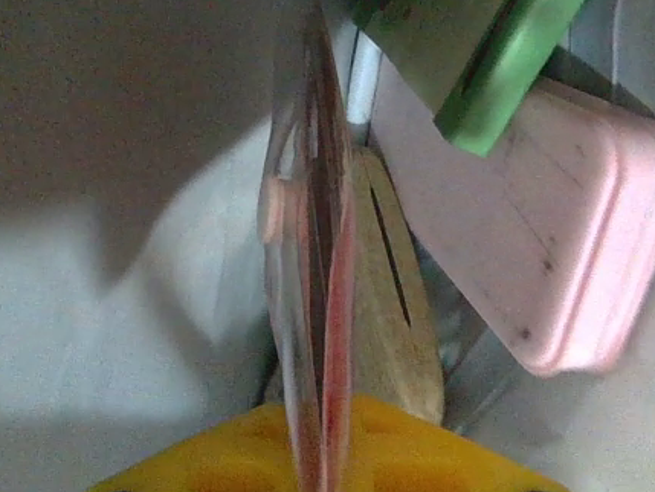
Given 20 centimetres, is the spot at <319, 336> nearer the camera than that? Yes.
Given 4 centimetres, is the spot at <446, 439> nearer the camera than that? No.
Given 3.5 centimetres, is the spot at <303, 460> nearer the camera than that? No.
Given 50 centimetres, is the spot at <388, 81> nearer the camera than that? Yes.
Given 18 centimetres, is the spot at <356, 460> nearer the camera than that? Yes.
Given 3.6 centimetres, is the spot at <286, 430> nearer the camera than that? No.
